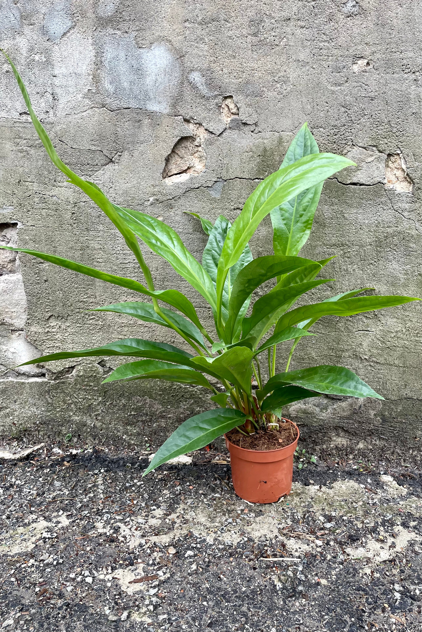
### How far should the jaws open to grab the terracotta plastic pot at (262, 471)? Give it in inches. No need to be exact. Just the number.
4

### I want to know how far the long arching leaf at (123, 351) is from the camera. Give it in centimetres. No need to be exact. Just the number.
83

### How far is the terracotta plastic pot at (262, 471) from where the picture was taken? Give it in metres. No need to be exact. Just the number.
0.87

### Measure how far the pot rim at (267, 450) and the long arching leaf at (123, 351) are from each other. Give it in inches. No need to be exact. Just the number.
12

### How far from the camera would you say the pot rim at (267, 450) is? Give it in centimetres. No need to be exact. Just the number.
85

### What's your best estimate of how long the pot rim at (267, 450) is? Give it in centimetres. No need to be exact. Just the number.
11

